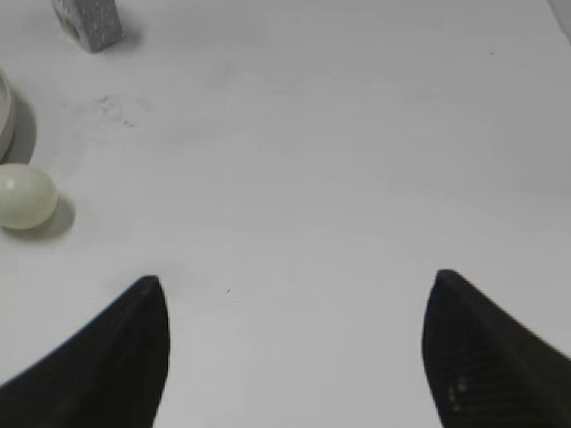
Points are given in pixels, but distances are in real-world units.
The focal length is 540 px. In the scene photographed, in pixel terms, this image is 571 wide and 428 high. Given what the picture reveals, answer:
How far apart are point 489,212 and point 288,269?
0.160 meters

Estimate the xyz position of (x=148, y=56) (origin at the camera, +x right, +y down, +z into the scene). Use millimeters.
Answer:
(-132, -152, 525)

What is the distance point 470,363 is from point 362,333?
0.264 m

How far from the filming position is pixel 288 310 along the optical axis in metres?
0.366

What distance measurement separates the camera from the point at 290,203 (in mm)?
418

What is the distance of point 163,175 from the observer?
438 mm

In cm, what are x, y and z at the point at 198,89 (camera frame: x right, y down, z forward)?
(-8.0, -11.4, 49.6)

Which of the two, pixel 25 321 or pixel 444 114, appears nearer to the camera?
pixel 25 321

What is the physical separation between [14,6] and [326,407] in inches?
20.43

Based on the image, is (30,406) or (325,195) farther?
(325,195)

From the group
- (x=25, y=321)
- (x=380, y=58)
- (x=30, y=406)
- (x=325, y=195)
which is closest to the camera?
(x=30, y=406)

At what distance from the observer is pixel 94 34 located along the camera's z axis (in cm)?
50.8

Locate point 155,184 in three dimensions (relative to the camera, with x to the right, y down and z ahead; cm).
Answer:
(-10.3, -2.3, 43.2)

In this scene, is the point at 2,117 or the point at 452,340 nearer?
the point at 452,340

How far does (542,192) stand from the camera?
0.415 meters

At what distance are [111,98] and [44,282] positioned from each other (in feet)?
0.608

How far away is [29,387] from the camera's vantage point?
0.256 ft

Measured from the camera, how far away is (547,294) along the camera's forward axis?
365mm

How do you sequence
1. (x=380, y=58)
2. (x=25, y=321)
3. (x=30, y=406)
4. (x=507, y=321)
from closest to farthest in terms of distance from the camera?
(x=30, y=406) < (x=507, y=321) < (x=25, y=321) < (x=380, y=58)

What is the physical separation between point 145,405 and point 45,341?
290 millimetres

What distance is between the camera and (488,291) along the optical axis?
36.9 cm

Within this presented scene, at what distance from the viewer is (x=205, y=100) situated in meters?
0.487
